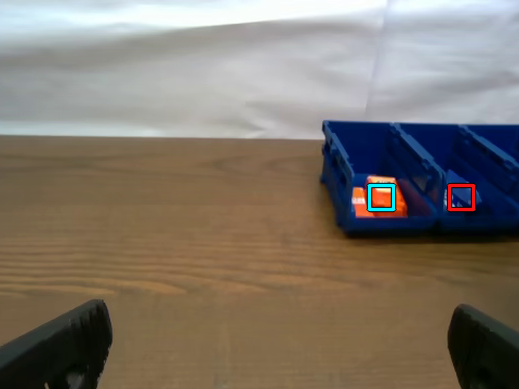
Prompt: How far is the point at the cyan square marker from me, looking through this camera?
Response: Approx. 408 mm.

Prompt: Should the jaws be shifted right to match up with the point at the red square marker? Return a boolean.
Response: True

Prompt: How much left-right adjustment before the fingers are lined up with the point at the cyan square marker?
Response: 107 mm right.

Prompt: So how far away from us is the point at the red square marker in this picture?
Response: Approx. 417 mm.

